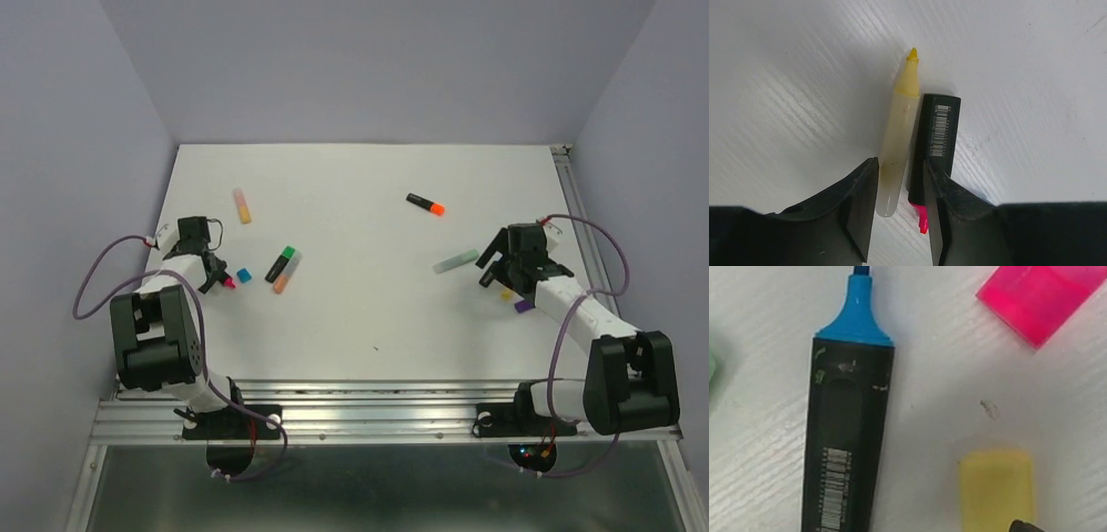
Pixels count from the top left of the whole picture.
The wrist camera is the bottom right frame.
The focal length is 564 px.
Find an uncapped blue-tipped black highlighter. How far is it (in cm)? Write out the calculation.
Position in the image: (847, 442)
Opposite edges: (808, 402), (886, 409)
Apparent span = √((886 − 808)² + (409 − 402)²) = 78 px
Actual span ≈ 2.6 cm
Depth = focal length × actual span / apparent span = 564 × 2.6 / 78 = 18.8 cm
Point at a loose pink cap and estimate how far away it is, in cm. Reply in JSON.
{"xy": [1042, 279], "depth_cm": 16.5}
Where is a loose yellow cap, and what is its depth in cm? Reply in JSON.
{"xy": [997, 509], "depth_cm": 17.7}
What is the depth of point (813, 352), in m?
0.186
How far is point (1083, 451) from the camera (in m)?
0.181
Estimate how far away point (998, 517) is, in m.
0.177
